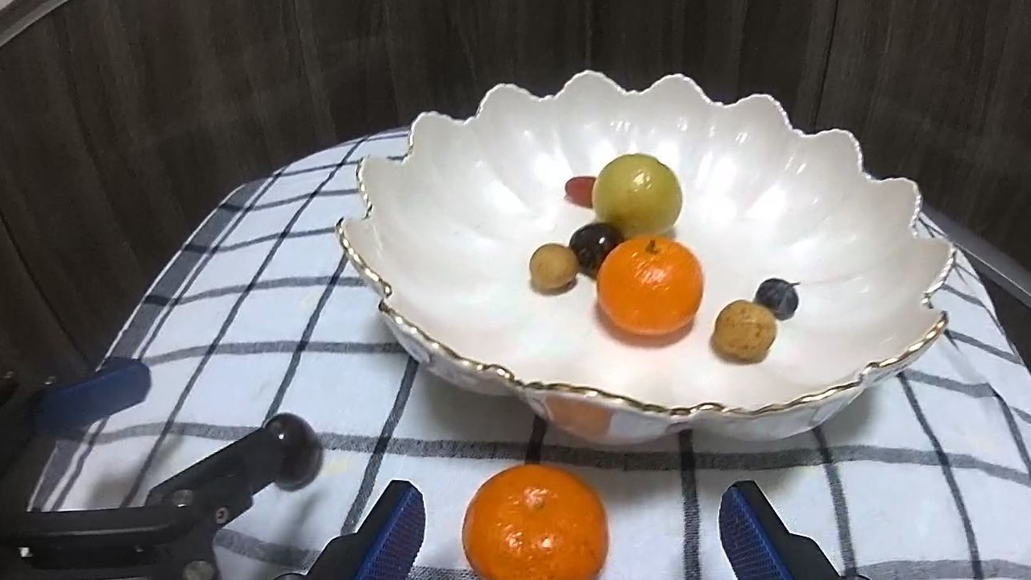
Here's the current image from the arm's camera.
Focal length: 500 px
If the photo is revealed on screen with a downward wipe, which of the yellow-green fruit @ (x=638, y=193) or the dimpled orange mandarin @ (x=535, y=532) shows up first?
The yellow-green fruit

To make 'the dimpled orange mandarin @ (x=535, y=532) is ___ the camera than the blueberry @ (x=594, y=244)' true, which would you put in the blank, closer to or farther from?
Closer to

